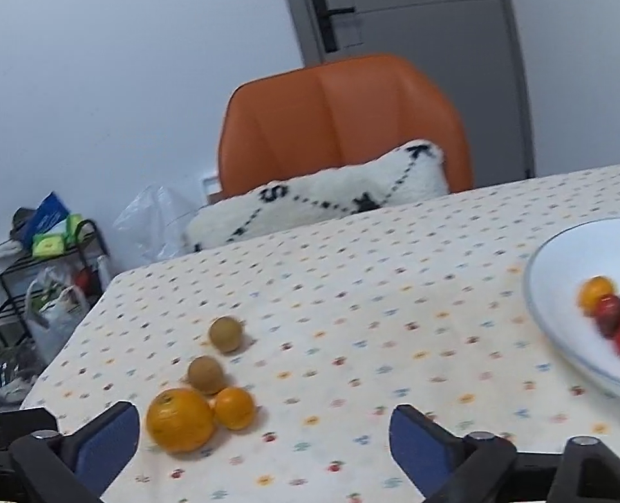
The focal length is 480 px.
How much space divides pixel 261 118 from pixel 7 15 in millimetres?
1536

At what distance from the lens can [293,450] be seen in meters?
0.245

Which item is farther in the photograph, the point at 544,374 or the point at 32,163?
the point at 32,163

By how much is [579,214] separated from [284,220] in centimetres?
49.0

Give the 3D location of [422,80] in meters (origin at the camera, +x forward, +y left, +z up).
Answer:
(0.906, -0.229, 0.344)

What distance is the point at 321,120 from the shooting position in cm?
94.7

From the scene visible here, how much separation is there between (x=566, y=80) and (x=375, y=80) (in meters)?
1.001

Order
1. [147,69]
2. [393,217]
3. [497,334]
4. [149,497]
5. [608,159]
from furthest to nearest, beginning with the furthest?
[147,69] > [608,159] > [393,217] > [497,334] > [149,497]

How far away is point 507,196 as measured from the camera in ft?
1.671

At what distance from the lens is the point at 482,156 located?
6.308ft

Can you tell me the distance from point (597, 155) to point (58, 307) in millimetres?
1975

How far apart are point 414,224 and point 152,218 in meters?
1.388

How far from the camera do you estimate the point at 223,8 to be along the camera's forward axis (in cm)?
165.7

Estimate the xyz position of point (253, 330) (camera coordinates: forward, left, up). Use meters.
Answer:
(0.366, 0.044, -0.061)

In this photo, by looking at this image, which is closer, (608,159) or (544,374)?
(544,374)

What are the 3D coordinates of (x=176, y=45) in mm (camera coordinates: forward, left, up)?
(1698, 499, 810)

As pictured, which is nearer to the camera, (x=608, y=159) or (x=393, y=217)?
(x=393, y=217)

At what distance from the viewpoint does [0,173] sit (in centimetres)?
182.3

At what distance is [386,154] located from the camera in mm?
892

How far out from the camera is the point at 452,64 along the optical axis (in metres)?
1.771

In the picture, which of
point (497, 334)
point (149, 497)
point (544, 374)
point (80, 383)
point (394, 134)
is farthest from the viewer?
point (394, 134)

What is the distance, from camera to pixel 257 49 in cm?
172.8

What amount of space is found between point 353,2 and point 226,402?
5.777 ft
